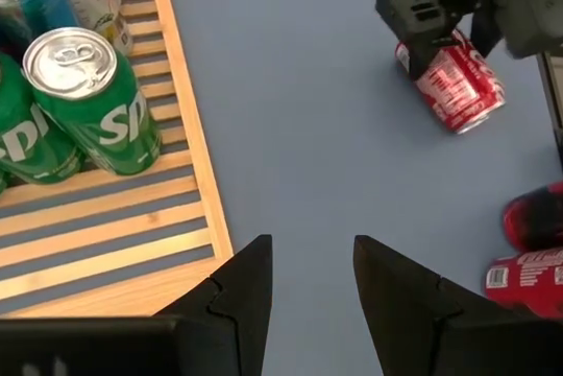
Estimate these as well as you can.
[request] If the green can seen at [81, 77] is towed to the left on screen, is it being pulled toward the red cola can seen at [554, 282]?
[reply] no
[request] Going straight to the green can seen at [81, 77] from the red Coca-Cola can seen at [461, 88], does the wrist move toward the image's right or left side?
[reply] left
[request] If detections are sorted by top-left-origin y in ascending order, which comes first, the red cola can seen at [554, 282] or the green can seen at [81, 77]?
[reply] the green can
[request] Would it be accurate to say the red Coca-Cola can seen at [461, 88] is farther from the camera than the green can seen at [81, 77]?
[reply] yes
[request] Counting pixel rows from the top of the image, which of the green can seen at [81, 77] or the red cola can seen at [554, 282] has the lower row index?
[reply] the green can
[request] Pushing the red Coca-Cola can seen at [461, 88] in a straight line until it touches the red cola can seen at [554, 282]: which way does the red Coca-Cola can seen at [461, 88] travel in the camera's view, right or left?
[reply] right
